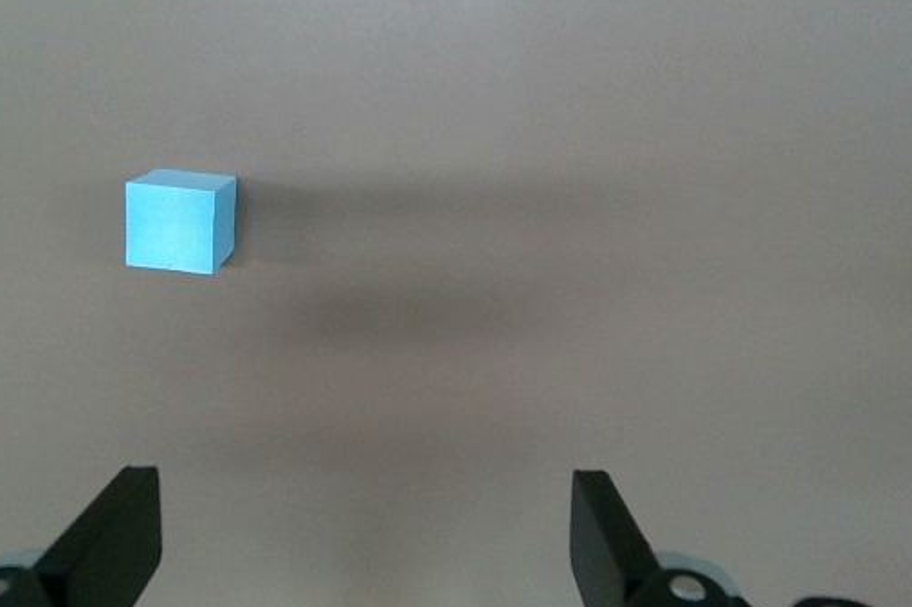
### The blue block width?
~0.072 m.

